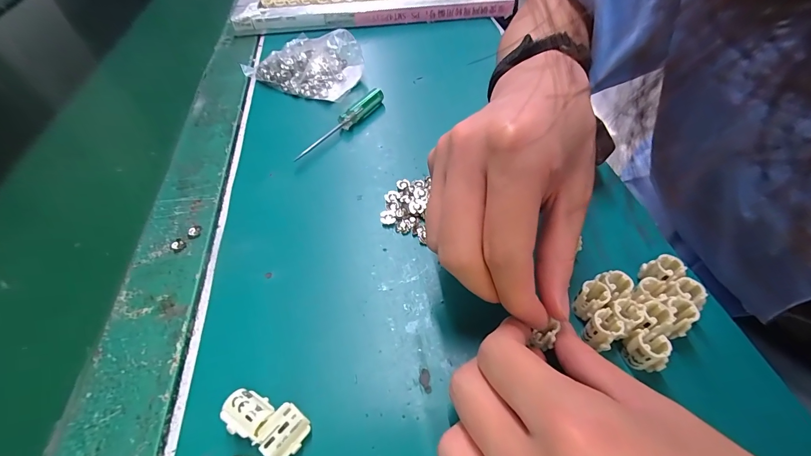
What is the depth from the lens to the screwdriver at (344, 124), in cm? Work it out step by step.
Edge pixels: (295, 161), (382, 92)
Actual size across the view: about 10.1 cm
Apparent size = sqrt((382 - 295)^2 + (161 - 92)^2) = 111 px
Focal length: about 340 px
Distance = focal length * actual size / apparent size = 340 * 10.1 / 111 = 30.9 cm
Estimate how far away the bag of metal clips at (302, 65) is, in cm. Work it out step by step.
Edge pixels: (259, 81), (351, 33)
Actual size across the view: about 11.0 cm
Apparent size = sqrt((351 - 259)^2 + (81 - 33)^2) = 104 px
Distance = focal length * actual size / apparent size = 340 * 11.0 / 104 = 36.0 cm
